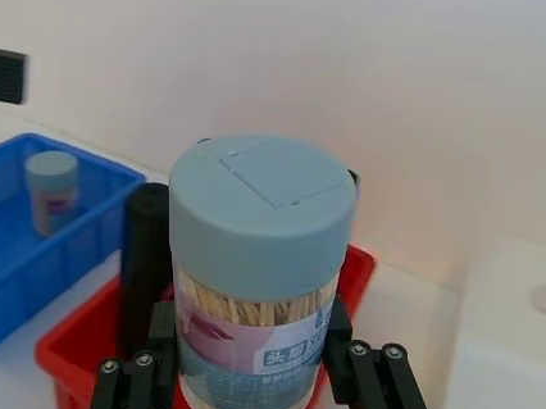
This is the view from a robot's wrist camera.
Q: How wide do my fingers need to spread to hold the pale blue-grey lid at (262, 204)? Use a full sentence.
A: A grasp on the pale blue-grey lid at (262, 204) requires a jaw opening of about 1.7 in.
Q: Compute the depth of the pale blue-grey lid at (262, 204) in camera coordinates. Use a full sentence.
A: Along the camera's viewing axis, the pale blue-grey lid at (262, 204) is 4.5 in out.
